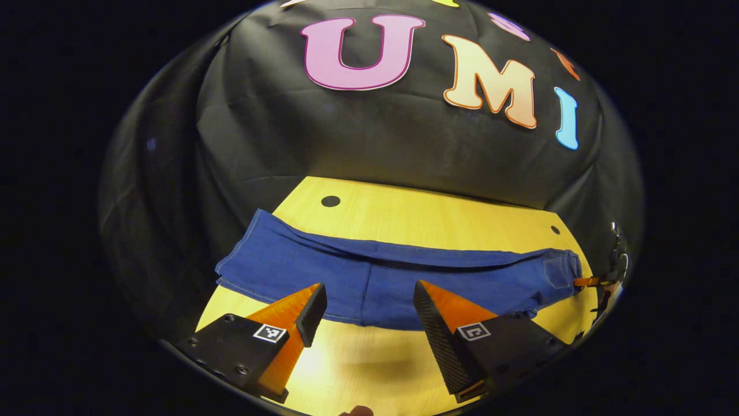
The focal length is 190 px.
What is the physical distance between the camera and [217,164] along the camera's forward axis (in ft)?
1.630

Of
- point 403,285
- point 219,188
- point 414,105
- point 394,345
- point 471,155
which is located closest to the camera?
point 394,345

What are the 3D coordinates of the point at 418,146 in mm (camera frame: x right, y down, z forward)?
(136, -206, 471)

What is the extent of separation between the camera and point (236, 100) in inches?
14.91

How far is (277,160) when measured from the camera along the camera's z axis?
566 millimetres

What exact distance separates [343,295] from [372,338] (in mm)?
96

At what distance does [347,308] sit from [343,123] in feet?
1.614

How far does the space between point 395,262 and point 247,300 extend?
292 mm

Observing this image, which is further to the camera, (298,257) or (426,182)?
(426,182)

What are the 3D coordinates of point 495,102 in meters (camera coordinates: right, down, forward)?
(0.335, -0.332, 0.323)

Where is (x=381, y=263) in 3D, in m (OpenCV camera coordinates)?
(0.023, 0.114, 0.344)

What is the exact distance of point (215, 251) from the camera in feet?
1.847

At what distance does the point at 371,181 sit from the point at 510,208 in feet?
1.732

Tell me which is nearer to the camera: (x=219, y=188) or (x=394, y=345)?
(x=394, y=345)

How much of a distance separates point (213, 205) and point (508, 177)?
3.556 ft

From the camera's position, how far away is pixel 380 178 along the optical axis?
0.581 meters

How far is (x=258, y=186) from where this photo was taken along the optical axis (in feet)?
2.031

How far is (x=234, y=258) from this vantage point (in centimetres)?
30.9

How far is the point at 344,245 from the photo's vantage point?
0.360 metres

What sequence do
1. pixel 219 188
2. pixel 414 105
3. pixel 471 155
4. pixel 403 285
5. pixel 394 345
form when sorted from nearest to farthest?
pixel 394 345 → pixel 403 285 → pixel 414 105 → pixel 471 155 → pixel 219 188

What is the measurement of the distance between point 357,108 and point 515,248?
60.6 cm

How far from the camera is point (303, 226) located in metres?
0.431

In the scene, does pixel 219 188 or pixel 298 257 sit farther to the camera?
pixel 219 188
